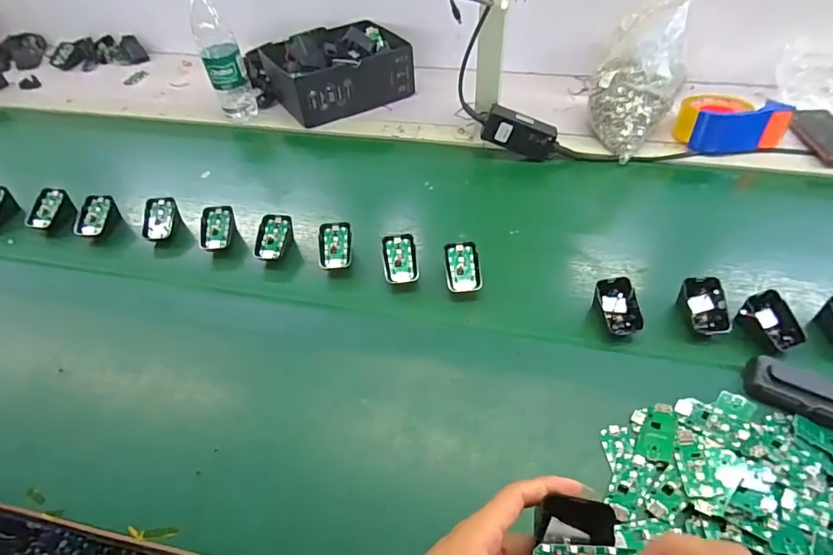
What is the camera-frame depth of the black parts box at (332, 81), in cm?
89.2
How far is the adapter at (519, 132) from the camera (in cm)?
74.9
